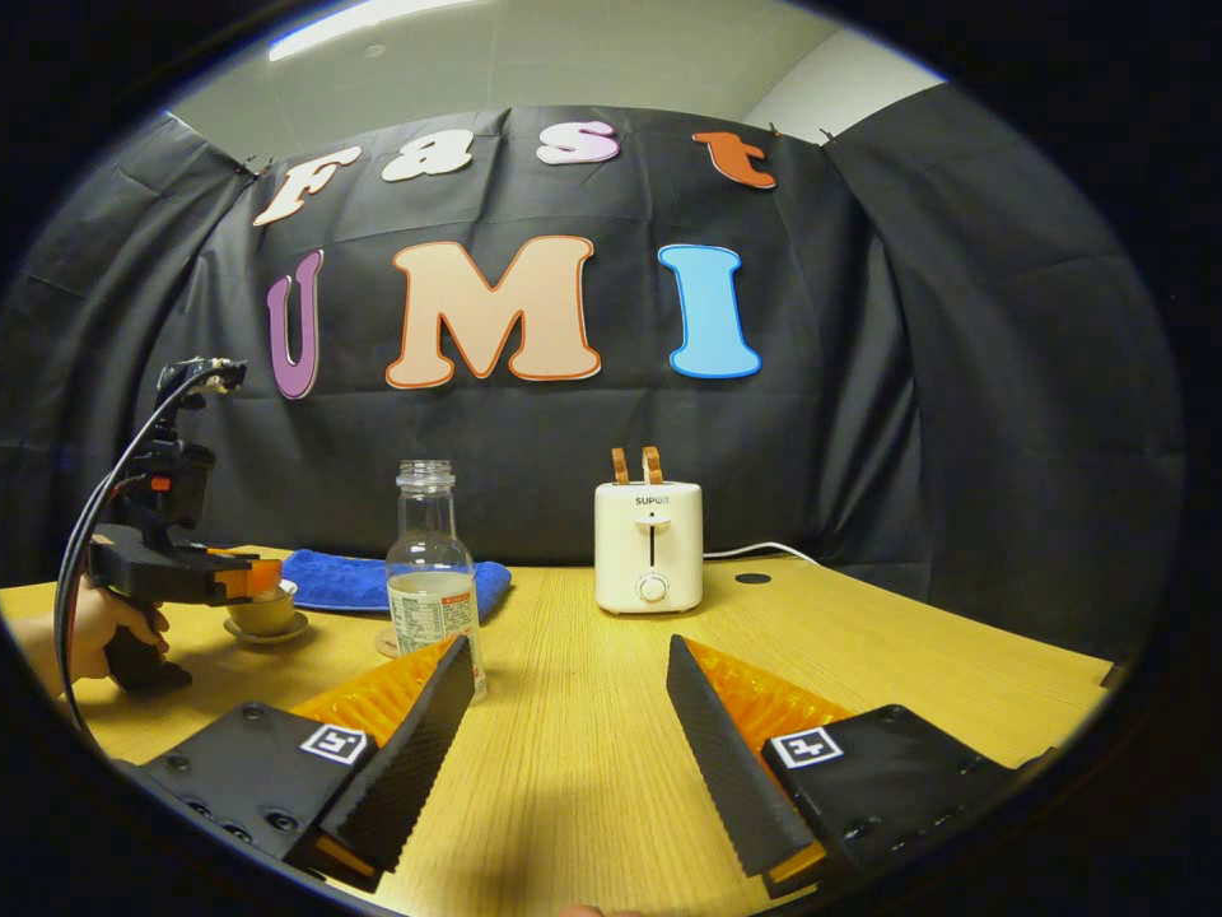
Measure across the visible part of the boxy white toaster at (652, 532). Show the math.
True size ~ 12.3 cm
Edges: (595, 532), (702, 532)
Size in the image = 702 - 595 = 107 px
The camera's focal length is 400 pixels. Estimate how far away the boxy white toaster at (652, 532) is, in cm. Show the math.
Distance = focal length * true size / size in the image = 400 * 12.3 / 107 = 46.0 cm
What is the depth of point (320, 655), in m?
0.29
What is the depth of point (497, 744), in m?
0.20
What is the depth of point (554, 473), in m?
0.68
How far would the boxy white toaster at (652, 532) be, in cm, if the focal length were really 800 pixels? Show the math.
Distance = focal length * true size / size in the image = 800 * 12.3 / 107 = 92.0 cm
